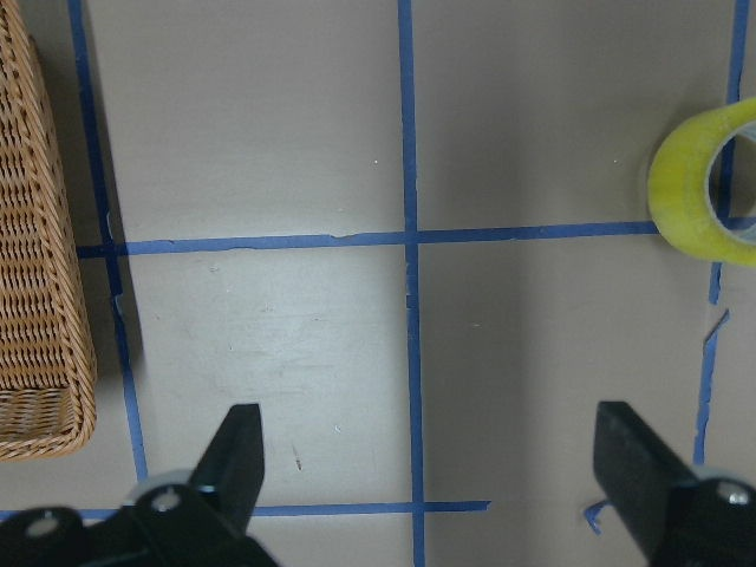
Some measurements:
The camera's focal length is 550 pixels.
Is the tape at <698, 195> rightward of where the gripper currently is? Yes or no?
yes
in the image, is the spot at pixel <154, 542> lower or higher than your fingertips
lower
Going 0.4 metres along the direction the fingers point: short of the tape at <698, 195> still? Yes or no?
no
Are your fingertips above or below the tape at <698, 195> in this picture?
below
